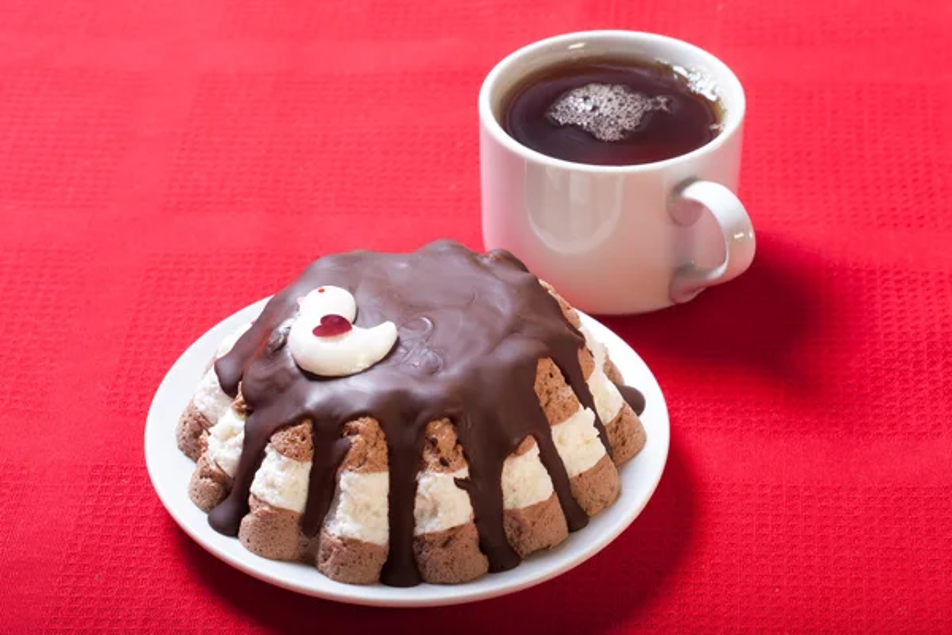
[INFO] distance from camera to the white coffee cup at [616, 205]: 64 cm
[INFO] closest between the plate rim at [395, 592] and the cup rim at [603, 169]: the plate rim
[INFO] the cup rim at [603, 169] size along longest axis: 9 cm
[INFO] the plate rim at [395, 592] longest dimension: 13 cm
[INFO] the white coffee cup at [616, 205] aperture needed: 9 cm
